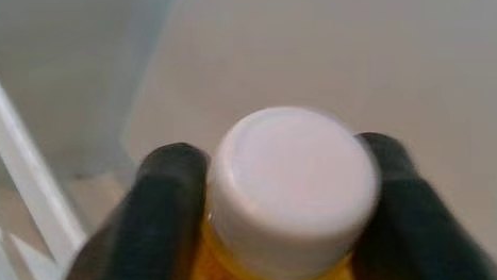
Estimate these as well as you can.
Side to side, the width of the white cap is about 2.6 cm.
From the lens, the white cap is about 7.0 cm away.
